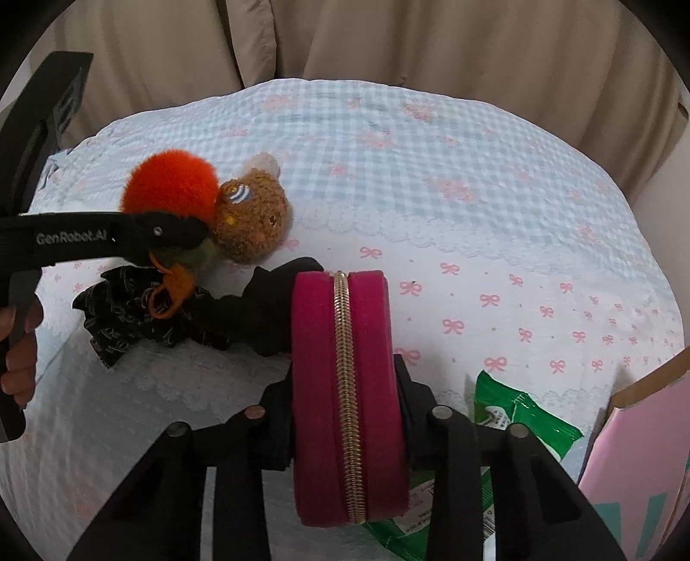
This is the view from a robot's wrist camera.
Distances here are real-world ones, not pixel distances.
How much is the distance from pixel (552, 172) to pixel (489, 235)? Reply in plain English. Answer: distance from pixel (552, 172) to pixel (489, 235) is roughly 23.7 centimeters
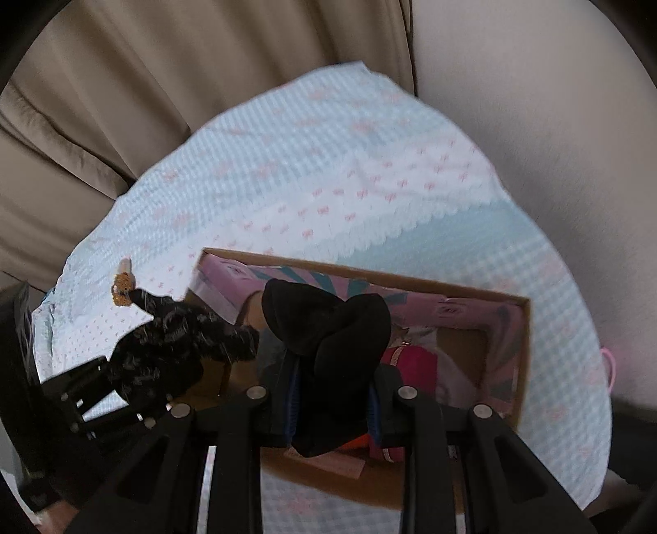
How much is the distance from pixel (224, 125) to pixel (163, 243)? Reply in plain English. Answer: distance from pixel (224, 125) to pixel (163, 243) is roughly 29.6 centimeters
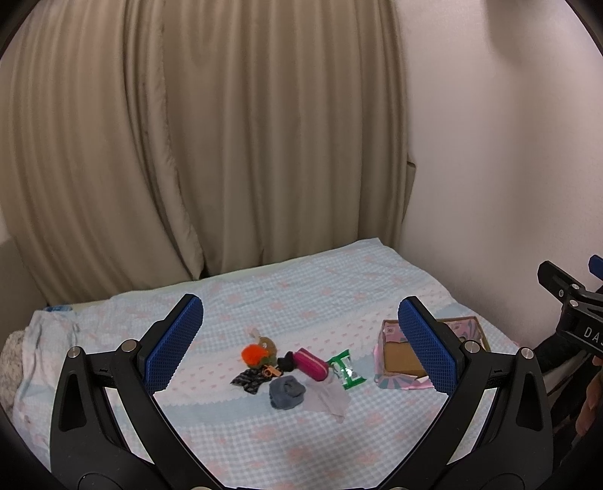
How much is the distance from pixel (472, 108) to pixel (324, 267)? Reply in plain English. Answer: distance from pixel (472, 108) to pixel (324, 267) is roughly 89.5 centimeters
